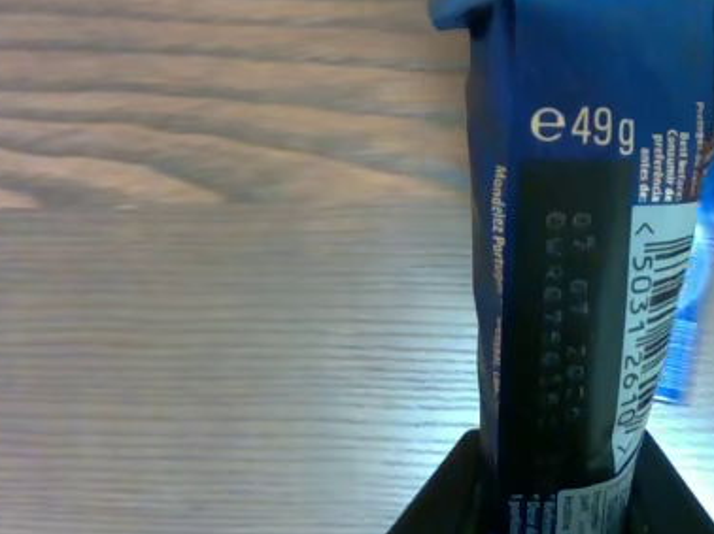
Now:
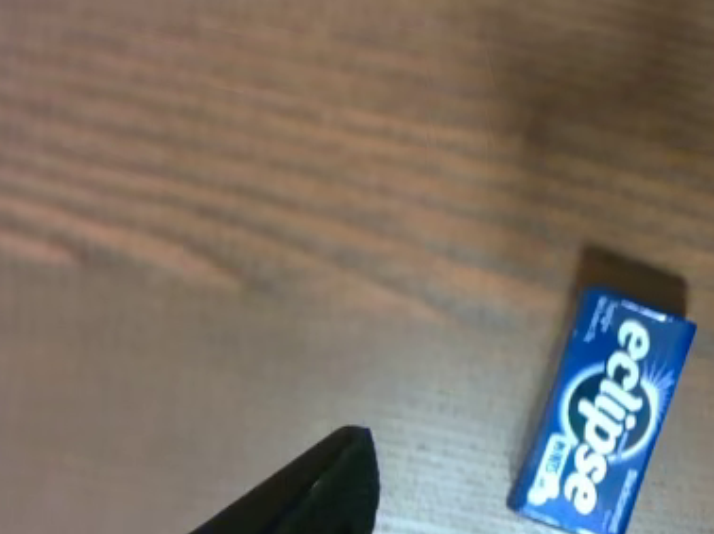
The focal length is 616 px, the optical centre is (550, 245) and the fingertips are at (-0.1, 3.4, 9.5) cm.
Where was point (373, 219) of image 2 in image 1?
[343, 97]
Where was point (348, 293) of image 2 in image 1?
[336, 185]
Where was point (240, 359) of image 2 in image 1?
[237, 276]
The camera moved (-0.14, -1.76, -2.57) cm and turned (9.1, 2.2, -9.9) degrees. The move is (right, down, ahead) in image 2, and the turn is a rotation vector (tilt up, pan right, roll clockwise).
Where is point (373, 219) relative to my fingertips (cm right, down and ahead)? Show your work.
Match in image 1: (343, 97)
Lens distortion: small
Corrected for the turn = (343, 97) rotated by (-9.1, -2.2, 9.9) degrees = (343, 161)
Parallax in y = 161 − 219 = -58 px
Pixels from centre = 161 − 245 = -84 px
Depth = (focal length × move down − pixels from centre × move ahead) / parallax = (616 × (-1.76) − (-84) × (-2.57)) / (-58) = (-1084.16 − 215.88) / (-58) = -1300.04 / (-58) = 22.4 cm
Right of the camera = (x − centre x) × depth / focal length = (373 − 550) × 22.4 / 616 = -6.4 cm
Down from the camera = (y − centre y) × depth / focal length = (219 − 245) × 22.4 / 616 = -0.9 cm
From the fingertips = (right, down, depth) − fingertips = (-6.4, -0.9, 22.4) − (-0.1, 3.4, 9.5) = (-6.3, -4.3, 12.9) cm
Is that point where the fingertips would close? no
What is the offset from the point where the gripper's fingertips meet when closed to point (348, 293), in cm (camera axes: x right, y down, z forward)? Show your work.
Match in image 1: (336, 185)
Lens distortion: small
Corrected for the turn = (336, 185) rotated by (-9.1, -2.2, 9.9) degrees = (316, 244)
Parallax in y = 244 − 293 = -49 px
Pixels from centre = 244 − 245 = -1 px
Depth = (focal length × move down − pixels from centre × move ahead) / parallax = (616 × (-1.76) − (-1) × (-2.57)) / (-49) = (-1084.16 − 2.57) / (-49) = -1086.73 / (-49) = 22.2 cm
Right of the camera = (x − centre x) × depth / focal length = (348 − 550) × 22.2 / 616 = -7.3 cm
Down from the camera = (y − centre y) × depth / focal length = (293 − 245) × 22.2 / 616 = 1.7 cm
From the fingertips = (right, down, depth) − fingertips = (-7.3, 1.7, 22.2) − (-0.1, 3.4, 9.5) = (-7.2, -1.7, 12.7) cm
Is that point where the fingertips would close? no
